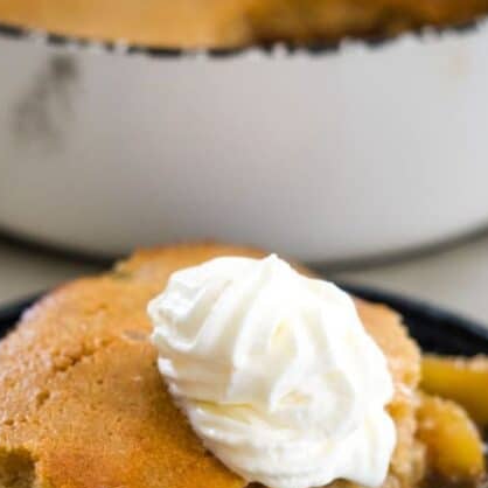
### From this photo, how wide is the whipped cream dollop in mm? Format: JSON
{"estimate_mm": 42}

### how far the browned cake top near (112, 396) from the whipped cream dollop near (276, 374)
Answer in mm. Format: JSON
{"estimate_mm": 39}

